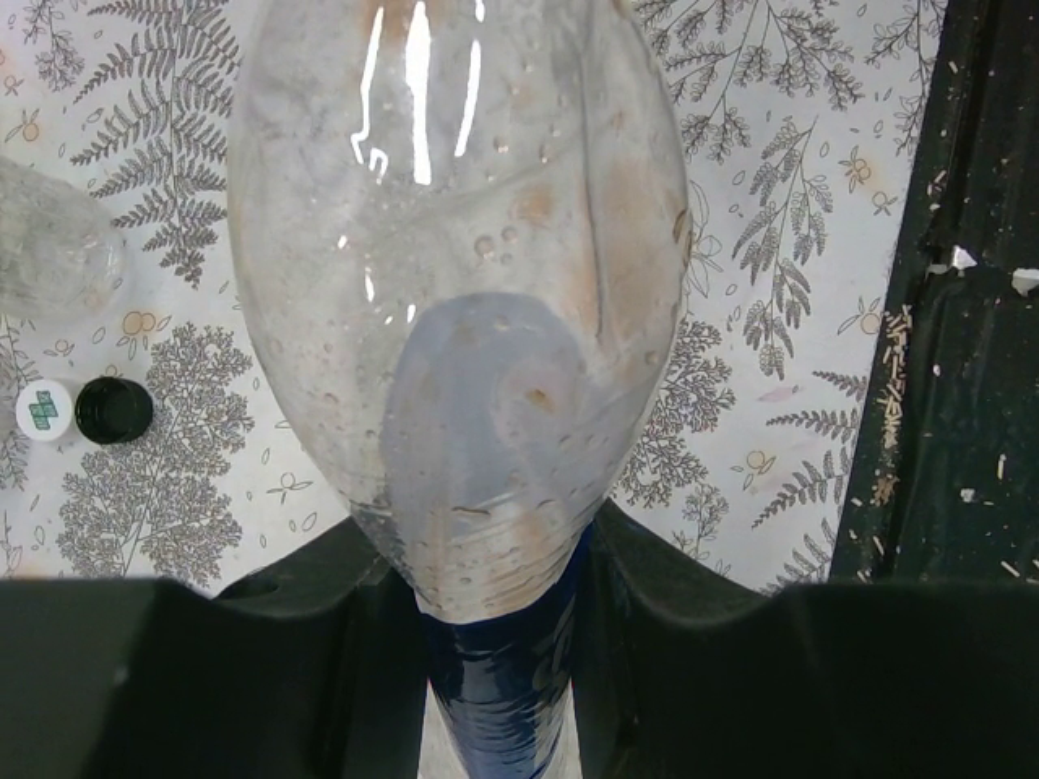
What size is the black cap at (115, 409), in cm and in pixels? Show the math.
True size: about 3.0 cm
Endpoints: (115, 378), (115, 443)
Size in the image = 443 - 378 = 65 px
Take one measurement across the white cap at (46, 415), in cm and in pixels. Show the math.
True size: about 2.8 cm
Endpoints: (46, 380), (46, 442)
Size in the image = 442 - 380 = 62 px
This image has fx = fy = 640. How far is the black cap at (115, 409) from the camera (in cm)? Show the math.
Depth = focal length * true size / size in the image = 640 * 3.0 / 65 = 29.5 cm
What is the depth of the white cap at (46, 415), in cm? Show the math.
Depth = focal length * true size / size in the image = 640 * 2.8 / 62 = 28.9 cm
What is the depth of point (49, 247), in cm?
28.2
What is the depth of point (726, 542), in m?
0.264
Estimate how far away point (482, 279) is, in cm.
6.2
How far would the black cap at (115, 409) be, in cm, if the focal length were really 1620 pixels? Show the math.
Depth = focal length * true size / size in the image = 1620 * 3.0 / 65 = 74.8 cm
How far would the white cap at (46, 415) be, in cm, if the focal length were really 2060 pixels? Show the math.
Depth = focal length * true size / size in the image = 2060 * 2.8 / 62 = 93.0 cm
